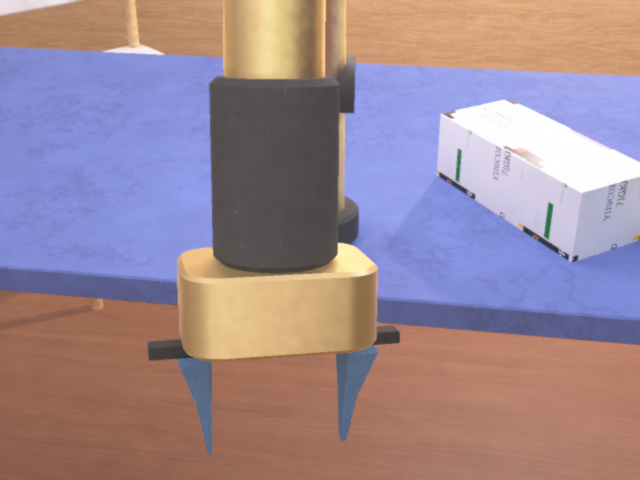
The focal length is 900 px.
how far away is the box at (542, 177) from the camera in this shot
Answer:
approximately 91.2 cm
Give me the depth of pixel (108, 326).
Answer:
approximately 205.6 cm
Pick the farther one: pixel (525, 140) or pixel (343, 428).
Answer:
pixel (525, 140)
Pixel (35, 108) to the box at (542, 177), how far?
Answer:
approximately 74.1 cm
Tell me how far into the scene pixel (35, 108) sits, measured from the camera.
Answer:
approximately 128.5 cm
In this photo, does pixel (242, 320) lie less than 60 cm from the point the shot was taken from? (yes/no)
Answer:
yes
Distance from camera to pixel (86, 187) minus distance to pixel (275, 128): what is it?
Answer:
approximately 69.9 cm
